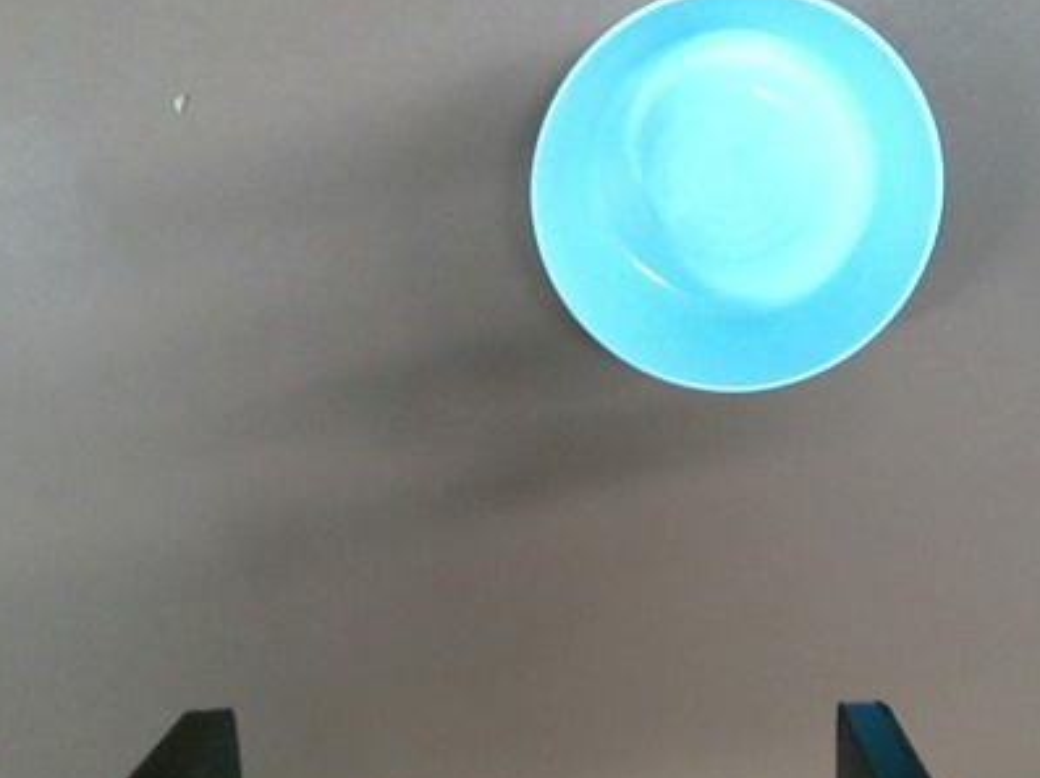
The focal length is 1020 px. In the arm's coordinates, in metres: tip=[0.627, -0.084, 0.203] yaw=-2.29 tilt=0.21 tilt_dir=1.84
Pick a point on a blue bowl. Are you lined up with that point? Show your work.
Blue bowl: pixel (737, 189)
Where the gripper would land: (637, 355)
Offset right in the image ≈ 0.034 m
Offset up in the image ≈ 0.059 m
Image right, in the arm's axes = (cos(yaw), sin(yaw)) = (cos(-2.29), sin(-2.29)) = (-0.659, -0.752)
Image up, in the arm's axes = (-sin(yaw), cos(yaw)) = (0.752, -0.659)
Move = offset right × image right + offset up × image up = 0.034 × (-0.659, -0.752) + 0.059 × (0.752, -0.659) = (0.022, -0.064) m
New position = tip + move = (0.627, -0.084) + (0.022, -0.064) = (0.649, -0.148) m
Distance to move = √(0.022² + (-0.064)²) = 0.068 m
Lined up (within 0.02 m)? 0.068 ≥ 0.02, so no
